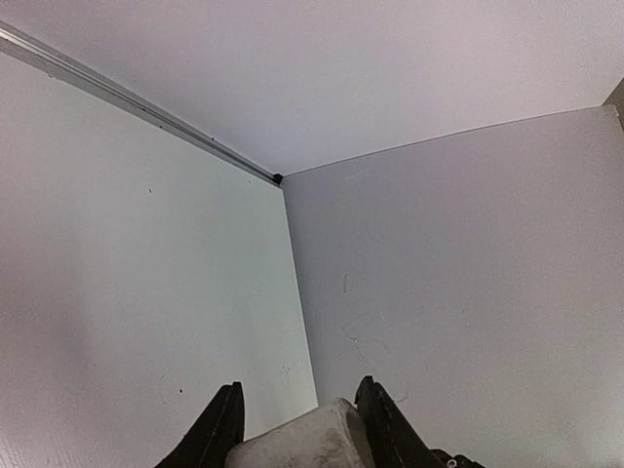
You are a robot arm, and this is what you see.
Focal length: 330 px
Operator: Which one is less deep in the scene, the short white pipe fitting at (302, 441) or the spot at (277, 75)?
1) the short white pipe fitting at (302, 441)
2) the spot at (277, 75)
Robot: 1)
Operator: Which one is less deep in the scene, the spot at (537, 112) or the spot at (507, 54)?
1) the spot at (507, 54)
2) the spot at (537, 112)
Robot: 1)
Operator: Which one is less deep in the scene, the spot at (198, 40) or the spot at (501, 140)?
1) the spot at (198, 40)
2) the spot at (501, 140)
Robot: 1)
